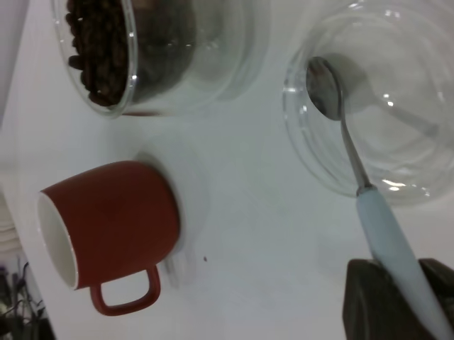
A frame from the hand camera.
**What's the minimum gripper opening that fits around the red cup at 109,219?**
10.9 cm

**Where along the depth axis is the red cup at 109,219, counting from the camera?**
31.1 cm

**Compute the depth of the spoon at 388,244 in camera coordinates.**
12.1 cm

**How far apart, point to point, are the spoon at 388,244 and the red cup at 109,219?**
22.9 cm

